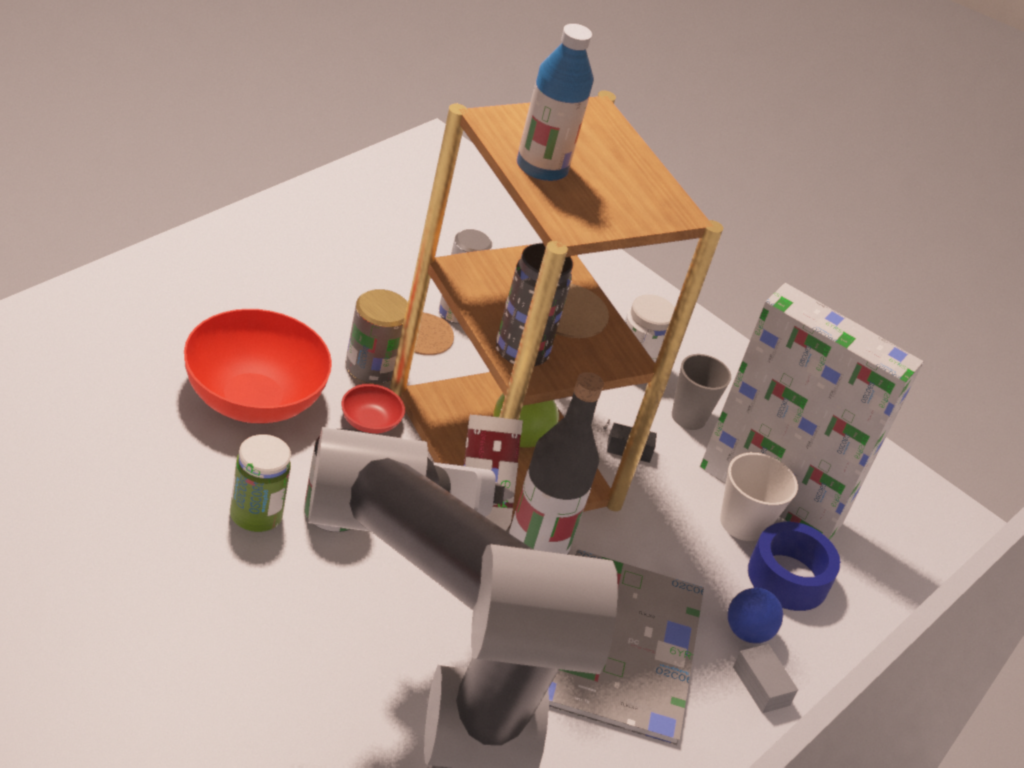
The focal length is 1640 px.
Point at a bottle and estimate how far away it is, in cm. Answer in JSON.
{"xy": [557, 107], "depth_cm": 174.5}
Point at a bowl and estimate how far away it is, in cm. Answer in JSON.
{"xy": [257, 364], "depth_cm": 215.4}
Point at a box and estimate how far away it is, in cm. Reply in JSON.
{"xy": [812, 404], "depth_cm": 203.6}
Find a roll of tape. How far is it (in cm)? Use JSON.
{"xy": [802, 550], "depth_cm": 208.9}
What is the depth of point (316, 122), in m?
3.807
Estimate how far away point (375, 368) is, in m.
2.158
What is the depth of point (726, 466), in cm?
216.5
